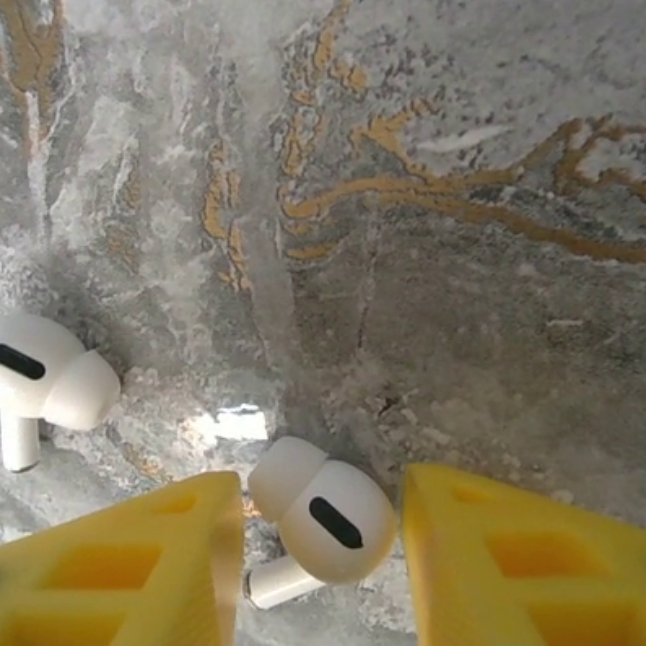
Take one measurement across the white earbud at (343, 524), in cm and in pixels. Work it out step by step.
True size ≈ 1.7 cm
Edges: (274, 522), (394, 526)
Size in the image = √((394 - 274)² + (526 - 522)²) = 120 px
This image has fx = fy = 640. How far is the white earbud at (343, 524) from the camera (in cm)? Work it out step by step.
Distance = focal length × true size / size in the image = 640 × 1.7 / 120 = 9.1 cm
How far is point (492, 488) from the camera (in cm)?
8.0
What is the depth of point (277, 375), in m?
0.095
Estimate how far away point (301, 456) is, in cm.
9.4
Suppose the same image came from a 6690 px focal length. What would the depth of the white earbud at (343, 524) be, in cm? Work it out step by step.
Distance = focal length × true size / size in the image = 6690 × 1.7 / 120 = 94.8 cm
